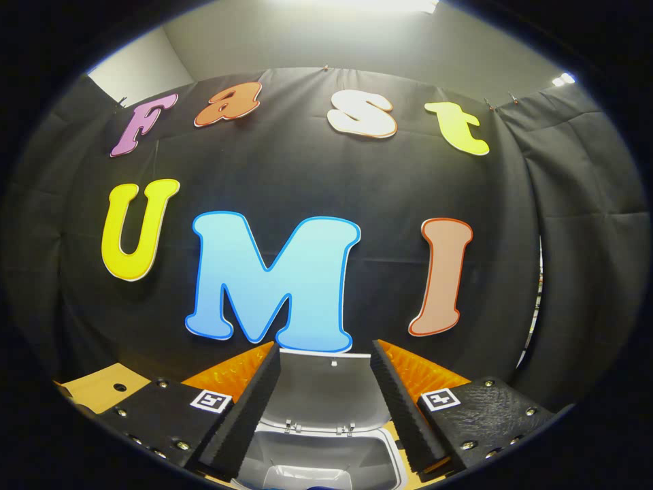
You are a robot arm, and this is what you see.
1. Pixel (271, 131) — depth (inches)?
It's roughly 17.3 inches from the lens.
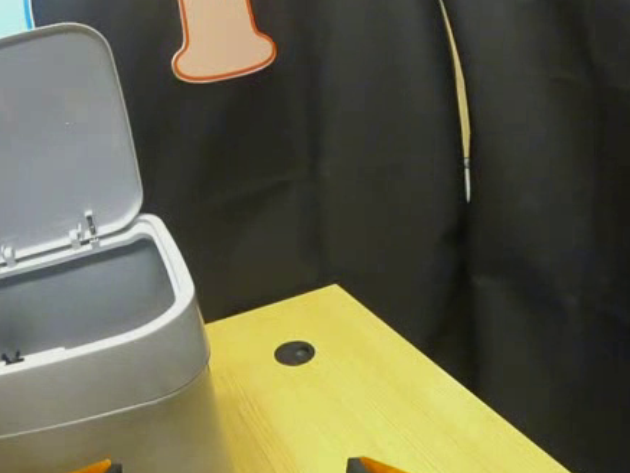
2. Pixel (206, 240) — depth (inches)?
It's roughly 23.0 inches from the lens.
